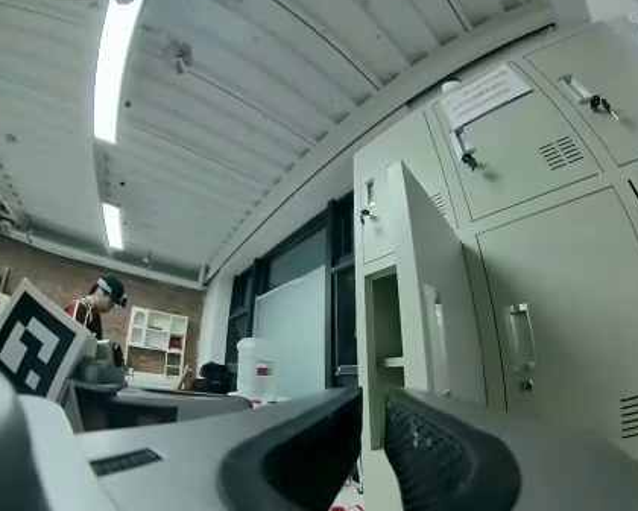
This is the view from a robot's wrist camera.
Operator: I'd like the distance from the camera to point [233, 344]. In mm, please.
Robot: 3532 mm
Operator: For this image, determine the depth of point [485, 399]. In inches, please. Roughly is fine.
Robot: 10 in
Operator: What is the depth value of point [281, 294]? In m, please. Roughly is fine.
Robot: 2.70 m
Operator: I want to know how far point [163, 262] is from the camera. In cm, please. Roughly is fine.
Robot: 433 cm
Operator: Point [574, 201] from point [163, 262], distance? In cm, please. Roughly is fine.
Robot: 542 cm
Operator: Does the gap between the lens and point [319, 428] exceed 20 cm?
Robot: Nope
